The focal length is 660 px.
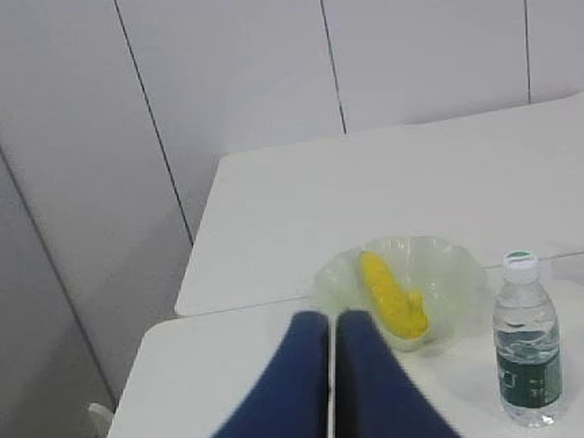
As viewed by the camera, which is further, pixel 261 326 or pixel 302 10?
pixel 302 10

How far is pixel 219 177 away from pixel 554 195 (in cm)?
66.4

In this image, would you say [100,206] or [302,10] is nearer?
[302,10]

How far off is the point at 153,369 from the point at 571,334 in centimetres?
50.6

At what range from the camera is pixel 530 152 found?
1.19m

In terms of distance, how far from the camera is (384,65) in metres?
1.37

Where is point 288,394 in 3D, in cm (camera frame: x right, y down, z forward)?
(0.0, 2.3, 9.0)

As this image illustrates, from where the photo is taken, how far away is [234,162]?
1.43 m

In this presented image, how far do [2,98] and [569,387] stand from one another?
122.1cm

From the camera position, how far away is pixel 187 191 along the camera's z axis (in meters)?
1.52

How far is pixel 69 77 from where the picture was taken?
54.45 inches

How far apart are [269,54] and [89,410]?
39.12 inches

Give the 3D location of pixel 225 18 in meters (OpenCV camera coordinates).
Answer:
(-0.134, -0.401, 1.318)

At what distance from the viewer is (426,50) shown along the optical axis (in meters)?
1.35

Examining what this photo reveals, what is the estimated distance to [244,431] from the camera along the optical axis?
0.08 meters

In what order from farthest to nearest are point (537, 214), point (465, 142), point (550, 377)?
point (465, 142) > point (537, 214) > point (550, 377)

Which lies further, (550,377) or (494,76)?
(494,76)

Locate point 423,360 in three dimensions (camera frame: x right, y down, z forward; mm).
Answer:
(152, 162, 769)

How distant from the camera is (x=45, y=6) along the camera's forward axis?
1310 mm

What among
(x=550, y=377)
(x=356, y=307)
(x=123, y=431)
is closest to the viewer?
(x=550, y=377)

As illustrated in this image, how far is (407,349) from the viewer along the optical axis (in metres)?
0.78

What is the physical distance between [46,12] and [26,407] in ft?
2.74

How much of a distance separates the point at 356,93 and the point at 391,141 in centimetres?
13.4
